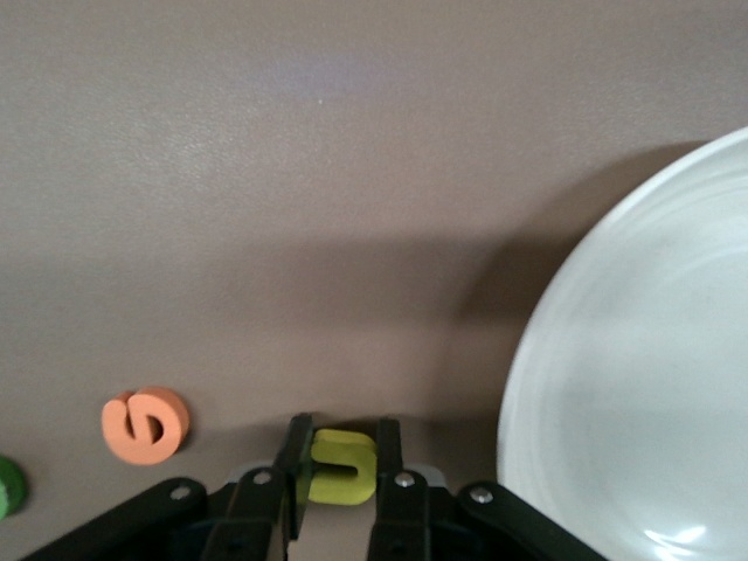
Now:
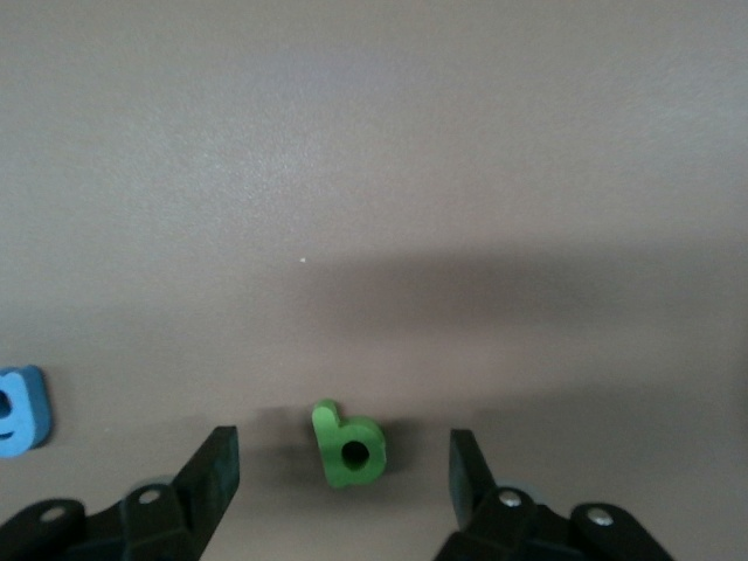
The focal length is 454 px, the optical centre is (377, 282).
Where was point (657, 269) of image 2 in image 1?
[313, 315]
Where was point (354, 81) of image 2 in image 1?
out of view
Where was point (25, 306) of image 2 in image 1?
out of view
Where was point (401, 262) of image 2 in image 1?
[30, 290]
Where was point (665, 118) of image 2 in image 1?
[320, 153]
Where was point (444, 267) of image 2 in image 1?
[79, 298]
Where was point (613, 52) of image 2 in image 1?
[261, 74]
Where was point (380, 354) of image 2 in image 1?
[10, 389]
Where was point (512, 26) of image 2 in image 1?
[148, 34]
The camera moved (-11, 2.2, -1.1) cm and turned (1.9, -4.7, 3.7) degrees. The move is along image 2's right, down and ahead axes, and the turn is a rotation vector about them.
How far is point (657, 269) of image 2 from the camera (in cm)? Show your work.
Same point in image 1: (313, 315)
Lens distortion: small
With the camera's turn undone = (313, 315) rotated by (-1.9, 4.7, -3.7) degrees = (353, 333)
Shift in x = 353 - 657 = -304 px
Pixels from centre = 353 - 377 = -24 px
Depth = (focal length · move right - pixels from centre · move ahead) / shift = (454 · (-11) - (-24) · (-1.1)) / (-304) = (-4994 - 26.4) / (-304) = -5020.4 / (-304) = 16.5 cm
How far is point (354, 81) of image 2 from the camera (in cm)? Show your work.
Same point in image 1: out of view, so can't triangulate
Depth by eye ≈ 16.0 cm
